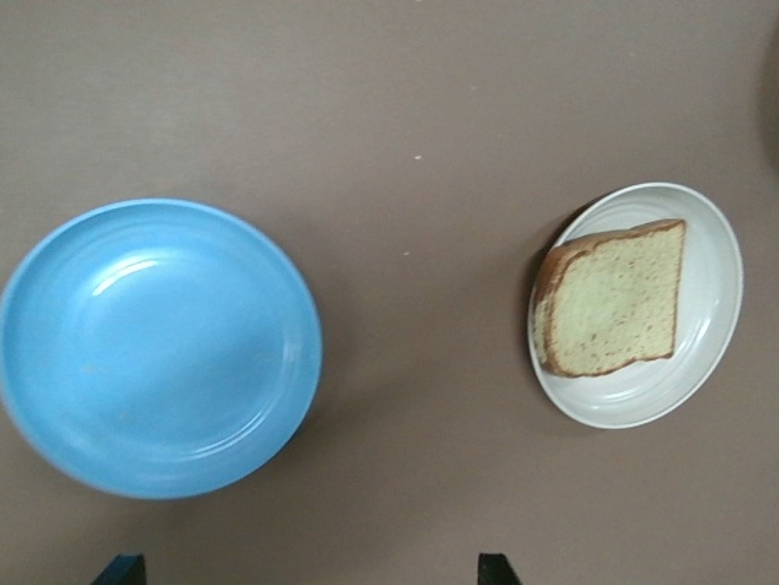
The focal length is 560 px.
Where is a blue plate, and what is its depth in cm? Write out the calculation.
Location: (158, 348)
Opposite edges: (157, 199), (157, 498)
Size in the image = 498 - 199 = 299 px
Actual size: about 19.8 cm
Distance from the camera = focal length * actual size / size in the image = 560 * 19.8 / 299 = 37.1 cm
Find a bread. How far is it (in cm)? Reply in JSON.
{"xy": [614, 297], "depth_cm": 42.4}
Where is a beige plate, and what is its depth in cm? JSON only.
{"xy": [714, 275], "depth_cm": 45.5}
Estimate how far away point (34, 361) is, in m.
0.347
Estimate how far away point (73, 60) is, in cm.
32.4
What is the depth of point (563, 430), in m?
0.479
